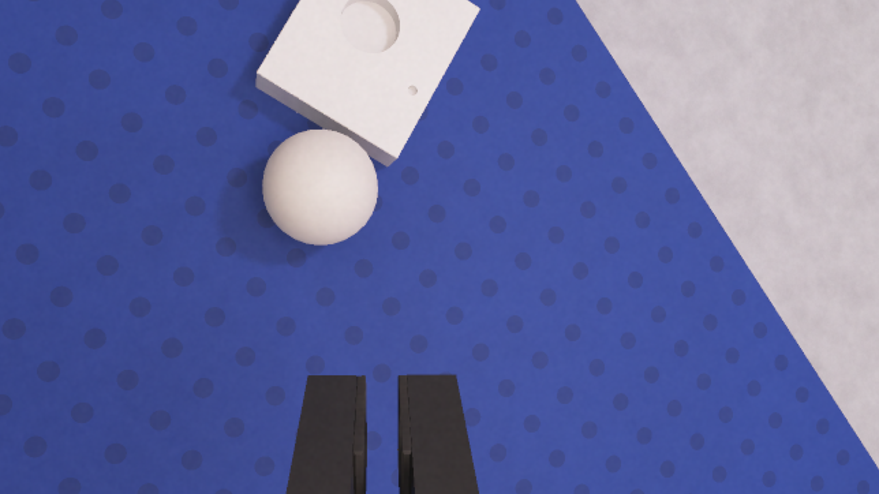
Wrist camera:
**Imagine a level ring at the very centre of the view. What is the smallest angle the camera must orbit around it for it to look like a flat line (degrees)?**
72

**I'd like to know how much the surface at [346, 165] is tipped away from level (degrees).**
23

